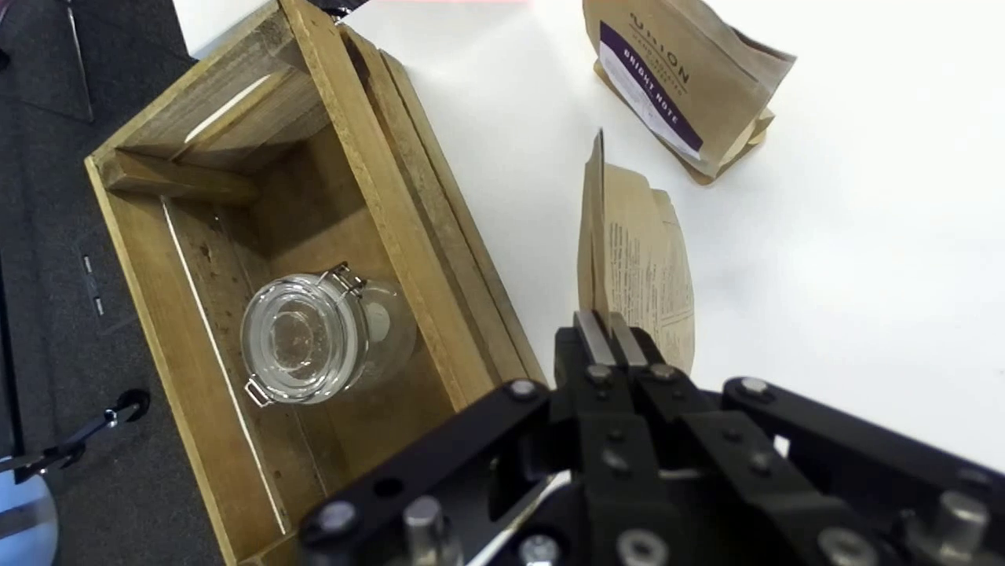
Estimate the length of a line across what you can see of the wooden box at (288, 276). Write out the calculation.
Actual size ≈ 25.4 cm
Edges: (147, 341), (461, 198)
Size in pixels = √((461 − 147)² + (341 − 198)²) = 345 px
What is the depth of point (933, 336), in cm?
33.7
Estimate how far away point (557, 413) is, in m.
0.121
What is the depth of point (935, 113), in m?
0.335
